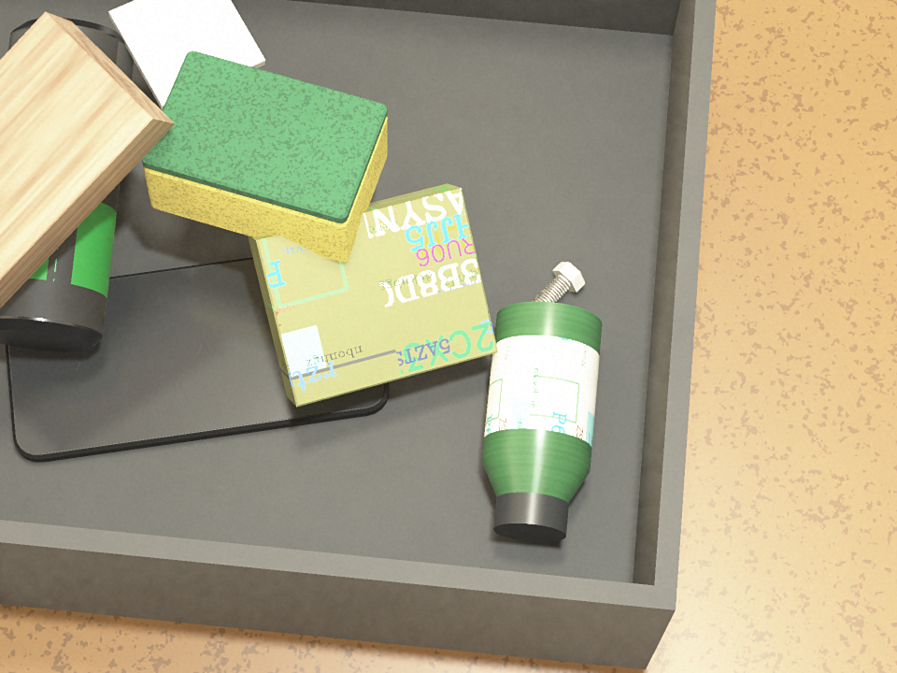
What's the z-distance of the phone located at column 165, row 371 from the camera in mm? Tell me briefly.

The camera is 886 mm from the phone located at column 165, row 371.

What's the distance to the box located at column 377, row 298 from the camera position in mm? Tell me briefly.

847 mm from the camera.

Straight-line distance, the sponge located at column 267, row 155 to the bottle located at column 540, row 416 in mm? Tell me briefly.

Around 152 mm.

Compute the norm of the vector from the phone located at column 165, row 371 to the box located at column 377, row 298. Report lengths in mm. Tell me briefly.

Roughly 105 mm in a straight line.

Could you check which is nearer to the camera, the spot at column 10, row 57 or the spot at column 473, row 54? Tell me briefly.

The spot at column 10, row 57 is the nearer one.

